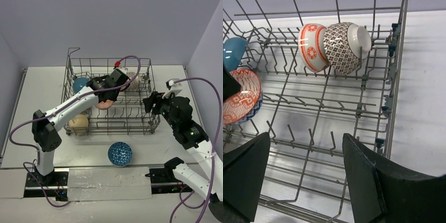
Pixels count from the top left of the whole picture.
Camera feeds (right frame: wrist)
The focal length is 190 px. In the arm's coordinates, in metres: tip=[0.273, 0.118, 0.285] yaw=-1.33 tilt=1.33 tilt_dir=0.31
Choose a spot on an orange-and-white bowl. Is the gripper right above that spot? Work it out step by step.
Orange-and-white bowl: at (312, 48)
Spot straight below the gripper: (346, 177)
Gap right in the image ≈ -0.038 m
Gap up in the image ≈ 0.251 m
Image right, in the arm's axes = (cos(yaw), sin(yaw)) = (cos(-1.33), sin(-1.33)) = (0.238, -0.971)
Image up, in the arm's axes = (-sin(yaw), cos(yaw)) = (0.971, 0.238)
Move = gap right × image right + gap up × image up = -0.038 × (0.238, -0.971) + 0.251 × (0.971, 0.238) = (0.235, 0.097) m
Target = tip + move = (0.273, 0.118) + (0.235, 0.097) = (0.508, 0.215) m
Length of the move = √(0.235² + 0.097²) = 0.254 m
Lined up (within 0.02 m)? 0.254 ≥ 0.02, so no
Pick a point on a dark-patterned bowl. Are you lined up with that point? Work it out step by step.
Dark-patterned bowl: at (344, 48)
Spot straight below the gripper: (346, 177)
Gap right in the image ≈ 0.027 m
Gap up in the image ≈ 0.233 m
Image right, in the arm's axes = (cos(yaw), sin(yaw)) = (cos(-1.33), sin(-1.33)) = (0.238, -0.971)
Image up, in the arm's axes = (-sin(yaw), cos(yaw)) = (0.971, 0.238)
Move = gap right × image right + gap up × image up = 0.027 × (0.238, -0.971) + 0.233 × (0.971, 0.238) = (0.233, 0.029) m
Target = tip + move = (0.273, 0.118) + (0.233, 0.029) = (0.506, 0.147) m
Length of the move = √(0.233² + 0.029²) = 0.235 m
Lined up (within 0.02 m)? 0.235 ≥ 0.02, so no
